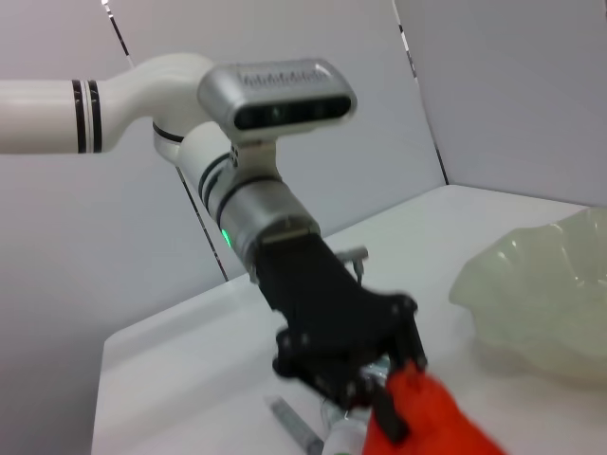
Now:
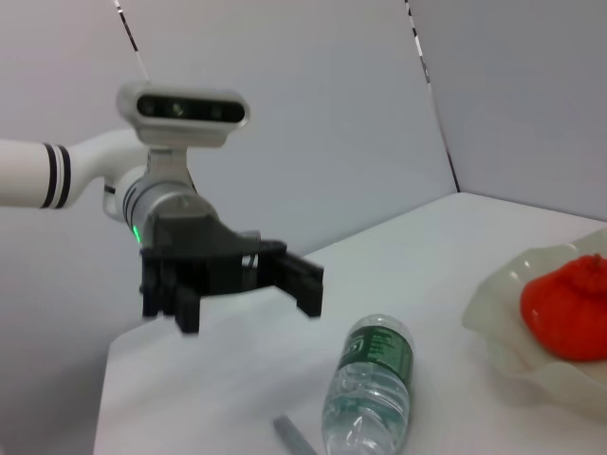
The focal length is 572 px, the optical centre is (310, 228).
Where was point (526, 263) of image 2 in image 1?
[513, 243]
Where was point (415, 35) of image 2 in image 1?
[402, 31]
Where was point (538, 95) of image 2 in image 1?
[521, 84]
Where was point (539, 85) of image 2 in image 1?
[521, 75]
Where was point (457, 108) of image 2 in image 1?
[444, 101]
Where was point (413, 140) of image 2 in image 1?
[402, 135]
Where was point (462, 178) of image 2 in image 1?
[450, 171]
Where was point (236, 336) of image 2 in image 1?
[232, 327]
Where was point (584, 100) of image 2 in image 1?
[565, 87]
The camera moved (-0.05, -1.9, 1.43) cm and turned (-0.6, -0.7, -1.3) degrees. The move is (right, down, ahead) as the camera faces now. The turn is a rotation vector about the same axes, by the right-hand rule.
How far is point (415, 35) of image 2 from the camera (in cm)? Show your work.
In image 1: (402, 31)
Lens distortion: small
Corrected for the turn = (402, 31) rotated by (0.6, 0.7, 1.3) degrees = (414, 26)
Parallax in y = 26 - 35 = -9 px, too small to triangulate
Depth by eye ≈ 87.4 cm
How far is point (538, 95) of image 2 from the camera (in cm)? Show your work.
In image 1: (521, 84)
Lens distortion: small
Corrected for the turn = (521, 84) rotated by (0.6, 0.7, 1.3) degrees = (533, 82)
Parallax in y = 82 - 95 = -13 px
Pixels from centre = 82 - 228 = -146 px
Depth = (focal length × move down - pixels from centre × move ahead) / parallax = (572 × (-1.9) - (-146) × 1.43) / (-13) = (-1086.8 - (-208.78)) / (-13) = -878.02 / (-13) = 67.5 cm
